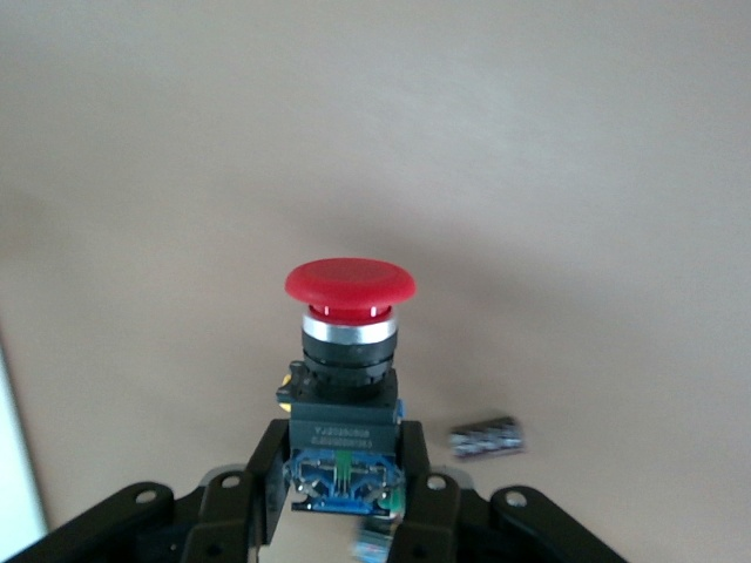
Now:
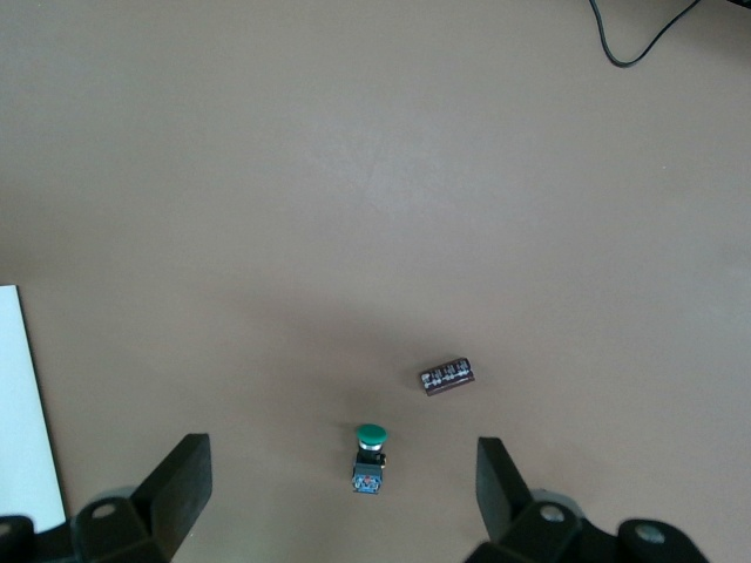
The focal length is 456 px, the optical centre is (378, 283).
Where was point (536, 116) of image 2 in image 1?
[671, 81]
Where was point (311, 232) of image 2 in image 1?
[322, 233]
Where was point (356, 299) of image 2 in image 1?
hidden
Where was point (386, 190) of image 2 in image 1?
[428, 182]
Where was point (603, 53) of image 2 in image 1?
out of view
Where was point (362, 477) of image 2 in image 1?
[366, 545]
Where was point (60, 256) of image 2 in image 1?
[25, 237]
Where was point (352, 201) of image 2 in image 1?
[379, 194]
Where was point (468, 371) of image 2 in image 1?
[517, 440]
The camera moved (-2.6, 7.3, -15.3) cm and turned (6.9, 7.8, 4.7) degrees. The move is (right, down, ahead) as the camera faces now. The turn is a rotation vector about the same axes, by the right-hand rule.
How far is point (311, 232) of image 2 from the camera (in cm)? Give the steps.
Same point in image 1: (322, 233)
Lens distortion: small
Corrected for the turn = (322, 233) rotated by (-6.9, -7.8, -4.7) degrees = (256, 295)
Disparity in y = 295 - 232 = 63 px
Pixels from centre = 295 - 283 = 12 px
Depth = (focal length * move down - pixels from centre * move ahead) / disparity = (456 * 7.3 - 12 * (-15.3)) / 63 = (3328.8 - (-183.6)) / 63 = 3512.4 / 63 = 55.8 cm
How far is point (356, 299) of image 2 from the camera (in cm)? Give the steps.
Same point in image 1: hidden, so can't triangulate
Depth by eye: about 56.7 cm
